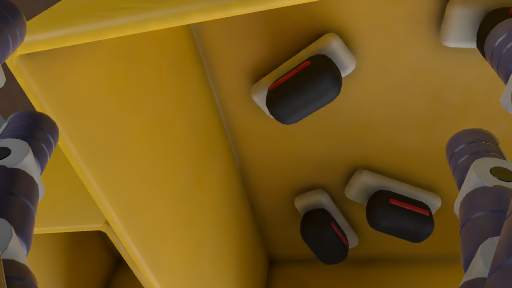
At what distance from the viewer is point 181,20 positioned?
24.5 centimetres

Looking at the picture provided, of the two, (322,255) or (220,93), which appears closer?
(220,93)

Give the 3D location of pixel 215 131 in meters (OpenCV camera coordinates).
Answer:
(-0.065, -0.020, 0.645)

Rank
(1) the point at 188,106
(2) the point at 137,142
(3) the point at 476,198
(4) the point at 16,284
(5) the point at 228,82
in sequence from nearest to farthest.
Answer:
(4) the point at 16,284 < (3) the point at 476,198 < (2) the point at 137,142 < (1) the point at 188,106 < (5) the point at 228,82

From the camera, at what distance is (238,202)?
0.725 m

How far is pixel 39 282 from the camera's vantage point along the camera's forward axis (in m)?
0.766

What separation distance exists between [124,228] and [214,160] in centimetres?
25.5

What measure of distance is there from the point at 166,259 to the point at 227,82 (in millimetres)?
293

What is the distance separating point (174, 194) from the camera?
0.492m

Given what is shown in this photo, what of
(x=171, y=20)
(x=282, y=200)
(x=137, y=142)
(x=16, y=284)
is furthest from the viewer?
(x=282, y=200)

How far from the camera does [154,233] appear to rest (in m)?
0.440

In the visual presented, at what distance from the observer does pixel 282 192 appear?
0.762m

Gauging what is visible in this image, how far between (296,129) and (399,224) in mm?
223

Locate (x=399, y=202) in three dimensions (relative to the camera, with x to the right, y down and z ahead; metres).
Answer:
(0.230, 0.094, 0.645)

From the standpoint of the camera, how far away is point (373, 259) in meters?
0.837

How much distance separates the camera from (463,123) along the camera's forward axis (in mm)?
612

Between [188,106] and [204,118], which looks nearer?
[188,106]

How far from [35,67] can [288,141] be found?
448 millimetres

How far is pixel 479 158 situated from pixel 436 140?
48.2 cm

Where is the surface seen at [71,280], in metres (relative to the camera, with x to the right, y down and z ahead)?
(-0.387, 0.286, 0.844)

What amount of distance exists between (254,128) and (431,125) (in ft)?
0.919

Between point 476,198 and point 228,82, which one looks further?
point 228,82

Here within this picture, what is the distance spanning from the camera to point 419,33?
1.771ft
